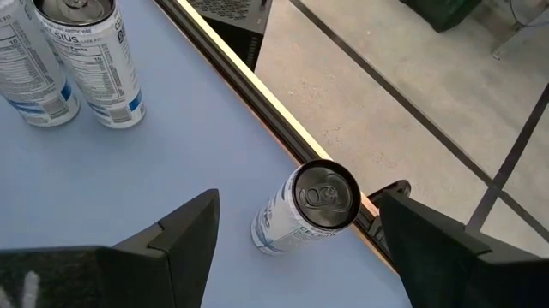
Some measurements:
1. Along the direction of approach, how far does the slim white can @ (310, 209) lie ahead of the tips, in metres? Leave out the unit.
0.07
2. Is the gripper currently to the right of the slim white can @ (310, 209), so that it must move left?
no
